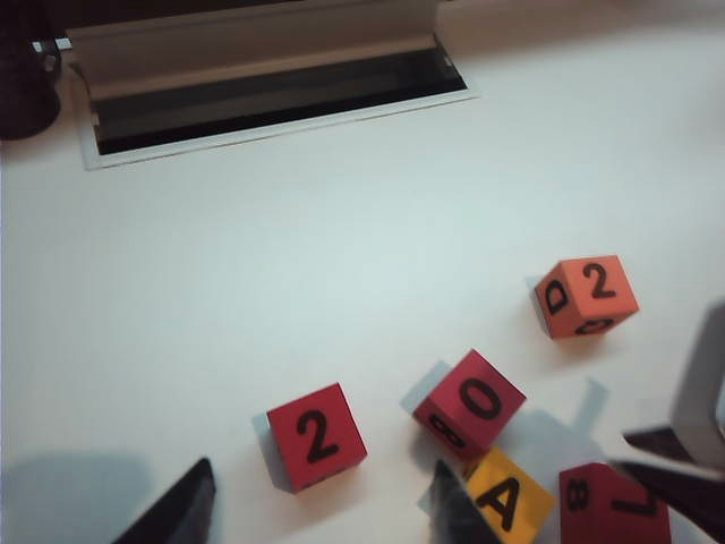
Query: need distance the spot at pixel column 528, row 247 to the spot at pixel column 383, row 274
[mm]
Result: Straight line: 141 millimeters.
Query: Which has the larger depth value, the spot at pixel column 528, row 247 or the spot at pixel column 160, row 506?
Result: I'd go with the spot at pixel column 528, row 247.
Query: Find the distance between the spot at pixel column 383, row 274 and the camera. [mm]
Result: Around 444 millimeters.
